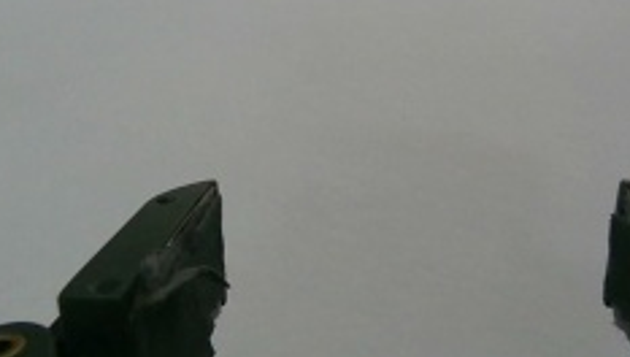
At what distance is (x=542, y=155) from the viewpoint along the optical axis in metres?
0.21

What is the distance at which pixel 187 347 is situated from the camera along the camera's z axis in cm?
8.3

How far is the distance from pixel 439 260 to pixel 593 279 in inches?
1.91

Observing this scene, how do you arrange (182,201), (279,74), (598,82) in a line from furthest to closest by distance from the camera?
1. (279,74)
2. (598,82)
3. (182,201)

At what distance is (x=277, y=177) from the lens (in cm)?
22.1

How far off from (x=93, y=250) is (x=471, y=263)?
13.1cm

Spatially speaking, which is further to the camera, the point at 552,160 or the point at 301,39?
the point at 301,39

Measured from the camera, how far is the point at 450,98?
231 millimetres

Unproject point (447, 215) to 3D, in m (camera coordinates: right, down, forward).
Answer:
(0.046, 0.013, 0.199)

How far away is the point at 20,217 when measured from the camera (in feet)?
0.75

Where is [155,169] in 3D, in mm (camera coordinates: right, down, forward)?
(-61, -4, 232)

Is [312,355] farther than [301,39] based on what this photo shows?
No

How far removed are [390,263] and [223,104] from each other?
10.3 centimetres

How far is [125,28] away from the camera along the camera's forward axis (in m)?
0.29

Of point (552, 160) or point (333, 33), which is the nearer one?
point (552, 160)

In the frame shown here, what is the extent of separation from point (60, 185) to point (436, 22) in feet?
0.56

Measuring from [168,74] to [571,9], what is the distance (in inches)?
7.09

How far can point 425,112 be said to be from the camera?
0.749ft

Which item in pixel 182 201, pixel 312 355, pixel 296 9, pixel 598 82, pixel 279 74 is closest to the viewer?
pixel 182 201

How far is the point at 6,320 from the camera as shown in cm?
20.2

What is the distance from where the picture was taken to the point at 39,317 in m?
0.20

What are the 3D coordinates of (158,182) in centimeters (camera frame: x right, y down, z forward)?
(-5.8, 0.2, 22.8)

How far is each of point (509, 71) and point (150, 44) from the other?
162 mm
